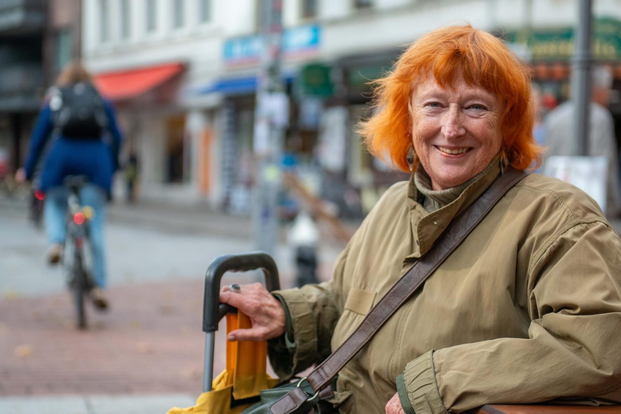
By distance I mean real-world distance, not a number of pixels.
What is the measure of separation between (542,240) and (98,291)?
484 centimetres

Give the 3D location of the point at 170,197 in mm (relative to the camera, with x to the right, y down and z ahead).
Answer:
(-4546, -304, 26438)

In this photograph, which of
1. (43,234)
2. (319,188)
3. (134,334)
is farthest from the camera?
(319,188)

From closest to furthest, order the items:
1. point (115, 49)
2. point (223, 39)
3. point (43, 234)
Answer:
1. point (43, 234)
2. point (223, 39)
3. point (115, 49)

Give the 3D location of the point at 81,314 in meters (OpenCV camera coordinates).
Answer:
(-1.72, 0.81, 6.15)

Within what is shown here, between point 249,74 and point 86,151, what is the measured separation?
1570 cm

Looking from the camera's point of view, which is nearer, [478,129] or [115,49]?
[478,129]

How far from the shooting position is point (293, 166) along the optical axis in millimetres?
18547

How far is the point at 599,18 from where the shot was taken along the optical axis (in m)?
14.0

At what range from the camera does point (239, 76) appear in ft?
73.0

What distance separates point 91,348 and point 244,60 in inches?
678

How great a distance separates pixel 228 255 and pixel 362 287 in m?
0.40

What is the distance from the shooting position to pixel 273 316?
96.0 inches

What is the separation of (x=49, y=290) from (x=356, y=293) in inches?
249

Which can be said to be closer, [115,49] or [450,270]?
[450,270]

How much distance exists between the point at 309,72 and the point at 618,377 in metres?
16.8

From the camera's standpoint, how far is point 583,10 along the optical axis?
15.8 feet

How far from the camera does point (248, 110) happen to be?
2244cm

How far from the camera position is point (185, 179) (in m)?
26.1

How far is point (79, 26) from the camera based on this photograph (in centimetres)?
2997

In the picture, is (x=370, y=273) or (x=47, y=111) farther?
(x=47, y=111)

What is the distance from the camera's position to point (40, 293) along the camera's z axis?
25.8 ft

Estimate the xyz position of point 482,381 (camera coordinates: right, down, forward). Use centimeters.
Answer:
(39, 39, 183)
